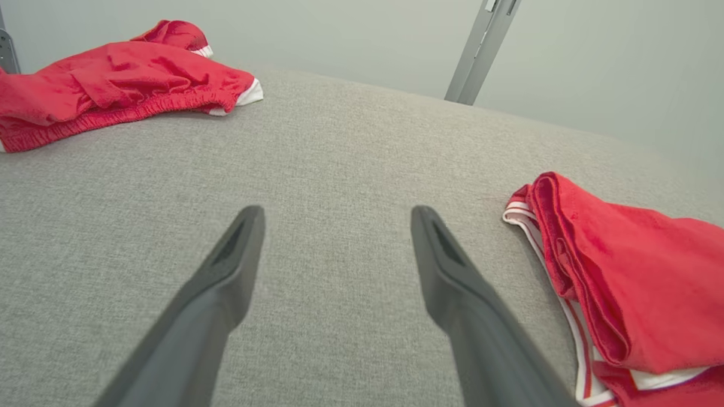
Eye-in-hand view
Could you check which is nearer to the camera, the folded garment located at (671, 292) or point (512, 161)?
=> folded garment located at (671, 292)
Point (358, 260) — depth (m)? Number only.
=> 0.241
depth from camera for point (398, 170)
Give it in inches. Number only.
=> 13.0
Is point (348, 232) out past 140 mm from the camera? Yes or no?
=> Yes
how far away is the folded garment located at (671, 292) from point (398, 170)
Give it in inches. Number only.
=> 8.1
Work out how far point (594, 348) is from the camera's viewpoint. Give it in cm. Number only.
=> 23.3
